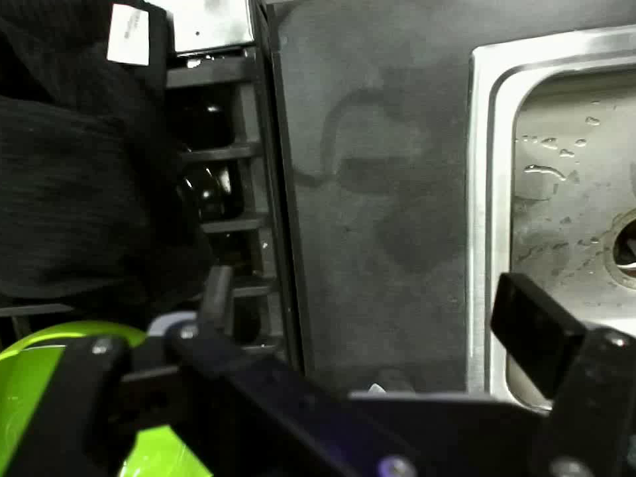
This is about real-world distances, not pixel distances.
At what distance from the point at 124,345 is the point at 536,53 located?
18.90 inches

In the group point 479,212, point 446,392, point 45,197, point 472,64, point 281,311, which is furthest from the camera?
point 446,392

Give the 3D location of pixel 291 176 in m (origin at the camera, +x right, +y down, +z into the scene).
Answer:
(-0.028, -0.063, 0.494)

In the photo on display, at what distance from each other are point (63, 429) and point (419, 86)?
1.494 ft

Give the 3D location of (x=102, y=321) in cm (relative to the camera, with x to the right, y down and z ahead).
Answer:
(-17.6, 6.8, 38.5)

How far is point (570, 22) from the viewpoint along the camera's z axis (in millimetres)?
474

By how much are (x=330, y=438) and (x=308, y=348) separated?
1.580 ft

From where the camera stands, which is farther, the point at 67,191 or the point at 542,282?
the point at 542,282

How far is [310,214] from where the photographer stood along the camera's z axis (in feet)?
1.66

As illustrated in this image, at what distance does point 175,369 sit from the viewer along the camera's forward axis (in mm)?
107

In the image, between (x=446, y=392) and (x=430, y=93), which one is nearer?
(x=430, y=93)

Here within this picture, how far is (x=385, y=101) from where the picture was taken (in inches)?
18.79

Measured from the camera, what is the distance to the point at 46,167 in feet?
1.08

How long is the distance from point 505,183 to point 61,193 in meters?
0.40

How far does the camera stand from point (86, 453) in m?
0.08

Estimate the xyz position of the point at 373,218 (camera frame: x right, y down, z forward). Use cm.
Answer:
(5.7, -2.0, 50.8)

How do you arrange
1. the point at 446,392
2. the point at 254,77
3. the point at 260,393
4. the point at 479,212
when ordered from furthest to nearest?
the point at 446,392
the point at 479,212
the point at 254,77
the point at 260,393

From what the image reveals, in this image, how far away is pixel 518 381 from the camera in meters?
0.58

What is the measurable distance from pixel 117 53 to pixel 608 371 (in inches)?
14.51

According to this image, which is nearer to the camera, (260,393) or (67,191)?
(260,393)

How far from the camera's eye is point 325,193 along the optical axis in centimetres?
49.9

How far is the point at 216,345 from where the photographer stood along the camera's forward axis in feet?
0.35

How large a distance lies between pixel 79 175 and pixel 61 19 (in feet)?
0.39
